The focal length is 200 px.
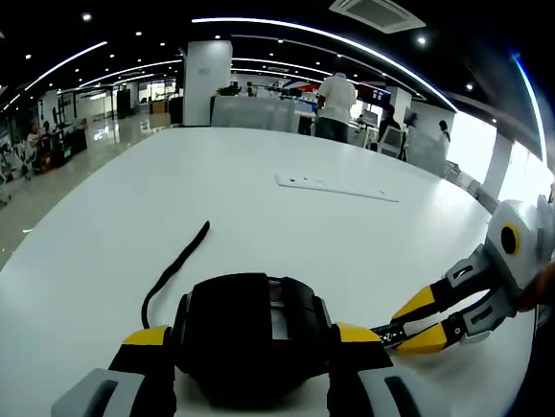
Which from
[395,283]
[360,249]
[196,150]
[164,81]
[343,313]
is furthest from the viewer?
[164,81]

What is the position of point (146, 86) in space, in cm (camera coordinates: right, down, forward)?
(-366.5, -370.7, 422.2)

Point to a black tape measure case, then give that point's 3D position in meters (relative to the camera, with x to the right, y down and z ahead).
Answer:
(250, 332), at (-0.009, 0.045, 0.064)

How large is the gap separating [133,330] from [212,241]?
132mm

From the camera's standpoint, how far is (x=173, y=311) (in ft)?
0.456

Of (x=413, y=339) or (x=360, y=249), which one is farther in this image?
(x=360, y=249)

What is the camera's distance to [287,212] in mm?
299

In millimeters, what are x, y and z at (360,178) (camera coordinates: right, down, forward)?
(222, -82, 505)

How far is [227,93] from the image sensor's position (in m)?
3.346

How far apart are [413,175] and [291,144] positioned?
0.555 metres

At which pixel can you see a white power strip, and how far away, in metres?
(336, 187), 0.416 metres

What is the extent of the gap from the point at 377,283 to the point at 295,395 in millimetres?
155

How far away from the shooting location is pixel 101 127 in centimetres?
338.8

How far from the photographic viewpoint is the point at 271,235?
24.8 centimetres

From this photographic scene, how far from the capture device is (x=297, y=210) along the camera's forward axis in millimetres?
308

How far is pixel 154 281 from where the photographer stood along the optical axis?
0.159 metres

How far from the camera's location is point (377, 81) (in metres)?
5.081

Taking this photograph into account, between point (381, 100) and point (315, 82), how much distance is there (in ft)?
9.278

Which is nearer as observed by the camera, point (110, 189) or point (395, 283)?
point (395, 283)
